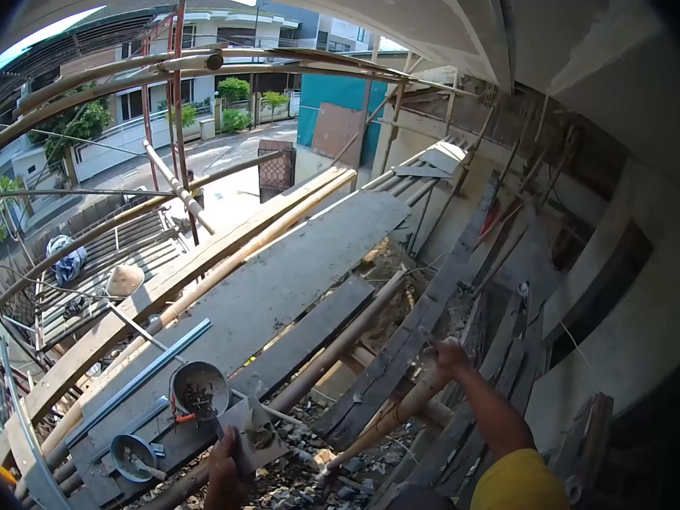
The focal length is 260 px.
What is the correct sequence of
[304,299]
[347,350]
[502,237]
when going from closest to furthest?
[347,350] < [304,299] < [502,237]

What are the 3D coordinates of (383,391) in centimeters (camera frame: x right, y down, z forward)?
(14.0, 43.5, 74.6)

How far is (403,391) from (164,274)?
3.575 ft

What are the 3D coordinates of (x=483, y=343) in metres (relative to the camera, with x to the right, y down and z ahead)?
(1.943, 1.190, 3.007)

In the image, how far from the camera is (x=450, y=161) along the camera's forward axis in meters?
2.490

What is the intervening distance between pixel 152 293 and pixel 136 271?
42.87 inches

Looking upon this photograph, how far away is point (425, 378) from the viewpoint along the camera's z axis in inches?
25.30

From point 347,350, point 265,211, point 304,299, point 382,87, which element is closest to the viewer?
point 347,350

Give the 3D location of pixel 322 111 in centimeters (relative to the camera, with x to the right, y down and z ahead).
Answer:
(-37.7, -314.8, 513.5)

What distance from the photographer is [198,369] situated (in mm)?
716

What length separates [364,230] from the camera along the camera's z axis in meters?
1.320

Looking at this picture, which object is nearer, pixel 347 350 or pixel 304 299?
pixel 347 350

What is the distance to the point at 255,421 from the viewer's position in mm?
305

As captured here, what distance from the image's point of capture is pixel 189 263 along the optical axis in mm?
1029

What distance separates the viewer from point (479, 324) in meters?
3.323

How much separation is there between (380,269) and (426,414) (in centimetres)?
259.9

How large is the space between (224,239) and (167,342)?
1.849 ft

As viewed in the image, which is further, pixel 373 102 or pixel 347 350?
pixel 373 102

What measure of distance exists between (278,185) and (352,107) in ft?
9.165

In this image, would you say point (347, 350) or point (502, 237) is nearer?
point (347, 350)

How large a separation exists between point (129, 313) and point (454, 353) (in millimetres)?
1150

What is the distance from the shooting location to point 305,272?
1.099 metres

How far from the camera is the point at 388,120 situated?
4008mm
